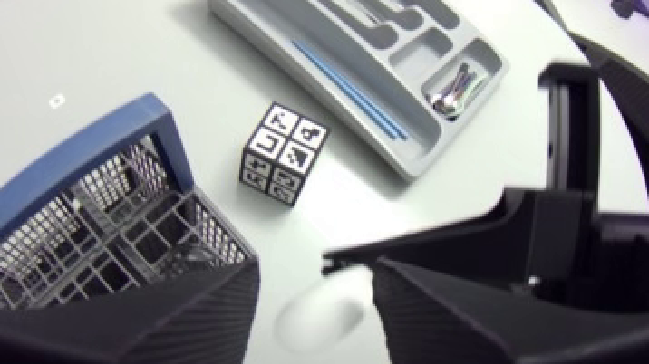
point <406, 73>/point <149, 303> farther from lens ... Point <406, 73>.
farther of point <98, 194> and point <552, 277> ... Point <98, 194>.
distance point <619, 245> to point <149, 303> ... 12.9 cm.
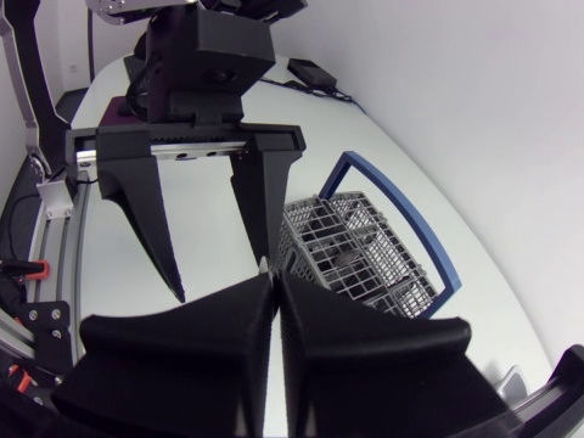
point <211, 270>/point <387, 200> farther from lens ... Point <387, 200>.
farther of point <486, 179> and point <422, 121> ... Point <422, 121>.
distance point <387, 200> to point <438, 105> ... 35.9 cm.
